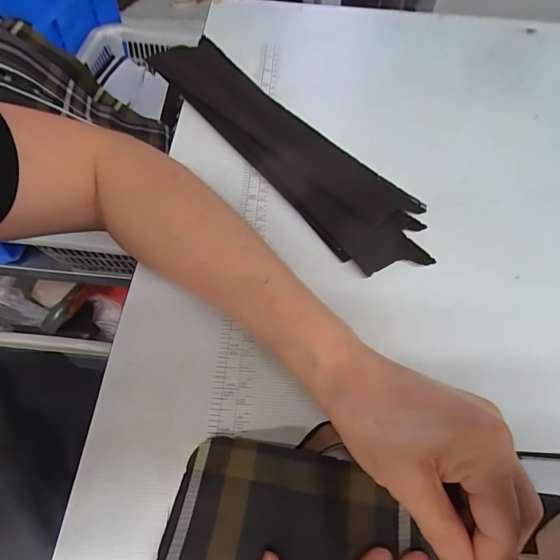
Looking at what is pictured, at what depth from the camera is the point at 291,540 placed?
0.19 meters

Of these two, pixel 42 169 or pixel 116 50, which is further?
pixel 116 50

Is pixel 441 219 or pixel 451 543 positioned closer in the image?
pixel 451 543

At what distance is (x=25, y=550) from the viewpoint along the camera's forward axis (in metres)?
0.23

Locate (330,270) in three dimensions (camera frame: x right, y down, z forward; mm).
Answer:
(36, -7, 276)

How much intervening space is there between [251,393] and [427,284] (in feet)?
0.47

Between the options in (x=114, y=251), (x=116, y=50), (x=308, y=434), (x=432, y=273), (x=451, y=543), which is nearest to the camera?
(x=451, y=543)

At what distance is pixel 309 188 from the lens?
0.30m

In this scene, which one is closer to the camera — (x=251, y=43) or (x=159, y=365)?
(x=159, y=365)

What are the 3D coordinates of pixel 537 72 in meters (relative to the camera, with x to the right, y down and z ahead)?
(0.282, -0.227, 0.422)

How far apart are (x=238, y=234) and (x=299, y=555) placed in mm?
169

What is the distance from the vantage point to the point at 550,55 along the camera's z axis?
0.44m

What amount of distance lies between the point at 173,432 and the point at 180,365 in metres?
0.04

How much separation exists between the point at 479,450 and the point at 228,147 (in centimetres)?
28.5

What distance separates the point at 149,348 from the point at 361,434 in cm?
14.0

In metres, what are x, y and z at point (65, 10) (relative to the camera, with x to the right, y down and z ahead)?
(-0.377, -0.474, 0.679)

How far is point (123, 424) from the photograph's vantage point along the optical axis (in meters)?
0.22

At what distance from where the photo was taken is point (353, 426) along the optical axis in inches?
6.91

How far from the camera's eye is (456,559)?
0.17m

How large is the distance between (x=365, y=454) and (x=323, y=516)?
0.05 m

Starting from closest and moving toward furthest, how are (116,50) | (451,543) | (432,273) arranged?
(451,543) < (432,273) < (116,50)

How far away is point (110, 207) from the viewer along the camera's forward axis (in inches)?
9.05

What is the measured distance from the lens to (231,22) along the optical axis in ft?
2.02
